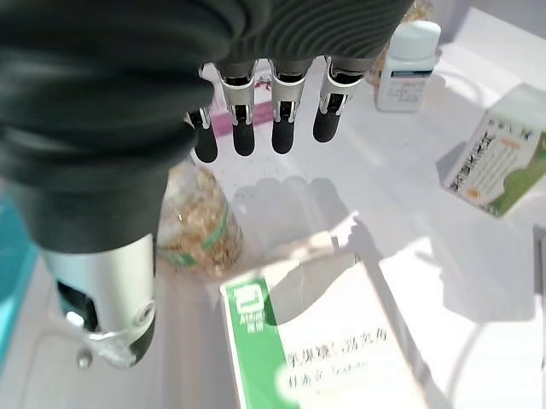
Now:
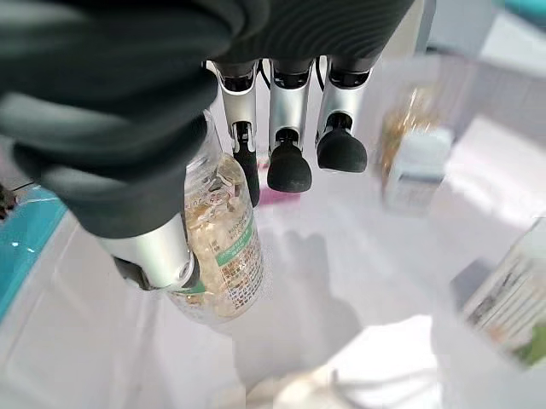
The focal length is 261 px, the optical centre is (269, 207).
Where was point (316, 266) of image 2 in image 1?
[317, 169]
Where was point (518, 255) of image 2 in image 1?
[491, 120]
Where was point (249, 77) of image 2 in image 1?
on the gripper
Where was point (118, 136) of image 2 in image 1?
on the gripper
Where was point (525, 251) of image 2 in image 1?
[497, 115]
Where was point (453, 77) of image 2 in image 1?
out of view
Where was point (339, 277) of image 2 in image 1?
[338, 175]
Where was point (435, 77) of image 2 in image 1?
out of view
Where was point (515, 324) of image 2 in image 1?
[488, 182]
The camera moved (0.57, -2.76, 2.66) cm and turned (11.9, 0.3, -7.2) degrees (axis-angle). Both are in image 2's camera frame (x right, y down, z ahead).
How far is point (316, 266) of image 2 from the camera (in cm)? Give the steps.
In image 1: (317, 169)
Lens distortion: small
Corrected for the turn = (317, 169) rotated by (-11.9, -0.3, 7.2) degrees = (316, 230)
Parallax in y = 230 − 266 = -36 px
Pixels from centre = 230 − 207 = 23 px
Depth = (focal length × move down − pixels from centre × move ahead) / parallax = (261 × (-2.76) − 23 × 2.66) / (-36) = (-720.36 − 61.18) / (-36) = -781.54 / (-36) = 21.7 cm
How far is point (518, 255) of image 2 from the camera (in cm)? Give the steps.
In image 1: (491, 120)
Lens distortion: small
Corrected for the turn = (491, 120) rotated by (-11.9, -0.3, 7.2) degrees = (486, 204)
Parallax in y = 204 − 255 = -51 px
Pixels from centre = 204 − 207 = -3 px
Depth = (focal length × move down − pixels from centre × move ahead) / parallax = (261 × (-2.76) − (-3) × 2.66) / (-51) = (-720.36 − (-7.98)) / (-51) = -712.38 / (-51) = 14.0 cm
